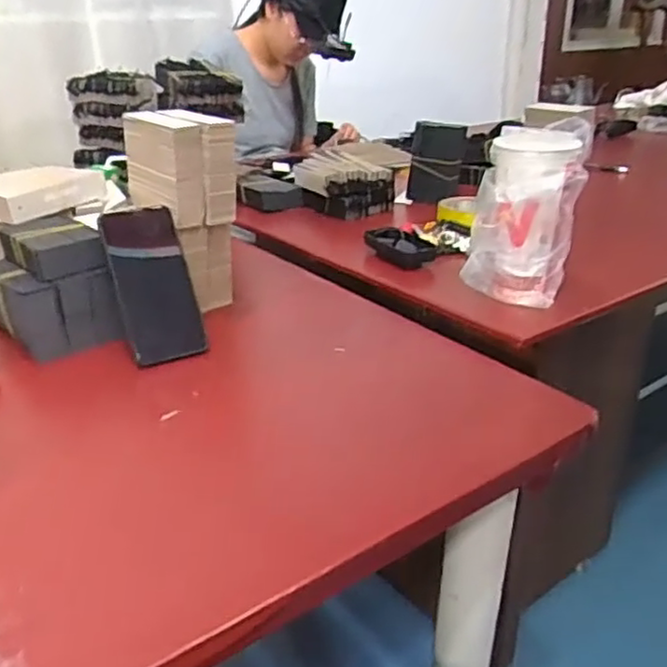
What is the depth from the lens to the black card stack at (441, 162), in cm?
110.8
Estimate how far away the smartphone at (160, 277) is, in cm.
70.4
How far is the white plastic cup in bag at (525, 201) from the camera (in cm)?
72.7
